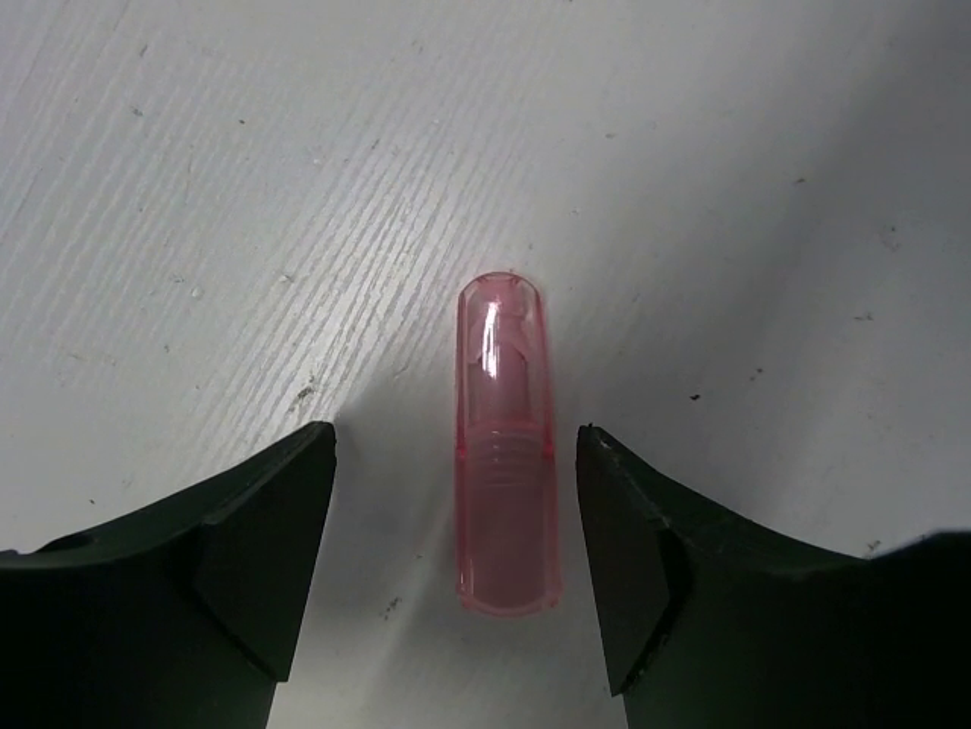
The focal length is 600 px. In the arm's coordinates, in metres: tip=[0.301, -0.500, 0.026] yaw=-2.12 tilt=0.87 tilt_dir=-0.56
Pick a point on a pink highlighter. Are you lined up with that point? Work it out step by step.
Pink highlighter: at (507, 539)
Going straight down, the gripper lands at: (453, 434)
Offset right in the picture ≈ 0.014 m
Offset up in the picture ≈ -0.027 m
Picture right, in the arm's axes = (cos(yaw), sin(yaw)) = (cos(-2.12), sin(-2.12)) = (-0.522, -0.853)
Picture up, in the arm's axes = (-sin(yaw), cos(yaw)) = (0.853, -0.522)
Move = offset right × picture right + offset up × picture up = 0.014 × (-0.522, -0.853) + (-0.027) × (0.853, -0.522) = (-0.030, 0.002) m
Goal = tip + move = (0.301, -0.500) + (-0.030, 0.002) = (0.271, -0.498) m
Distance to move = √((-0.030)² + 0.002²) = 0.030 m
Lined up (within 0.02 m)? 0.030 ≥ 0.02, so no
